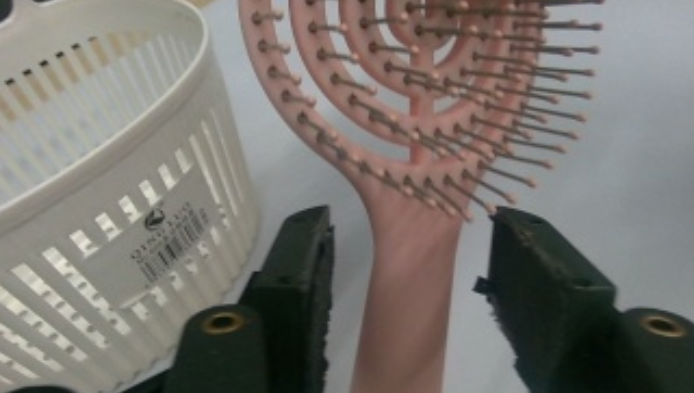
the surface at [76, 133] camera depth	242mm
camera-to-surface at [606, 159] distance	257mm
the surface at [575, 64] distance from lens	326mm
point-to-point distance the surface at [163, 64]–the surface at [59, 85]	47mm
